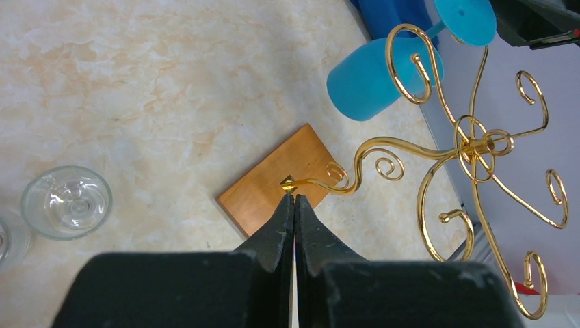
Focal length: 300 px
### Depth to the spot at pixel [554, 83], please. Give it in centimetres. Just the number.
59.2

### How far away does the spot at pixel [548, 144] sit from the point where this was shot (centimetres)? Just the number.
63.7

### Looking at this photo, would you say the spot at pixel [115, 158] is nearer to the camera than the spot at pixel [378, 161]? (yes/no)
Yes.

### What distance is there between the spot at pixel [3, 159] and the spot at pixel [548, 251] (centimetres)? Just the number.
104.8

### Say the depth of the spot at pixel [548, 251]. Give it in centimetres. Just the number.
71.4

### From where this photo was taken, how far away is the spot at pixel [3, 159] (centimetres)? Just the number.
33.3

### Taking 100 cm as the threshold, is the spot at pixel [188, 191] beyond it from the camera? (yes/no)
No.

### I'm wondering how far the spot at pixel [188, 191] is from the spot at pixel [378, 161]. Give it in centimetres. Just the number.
36.3

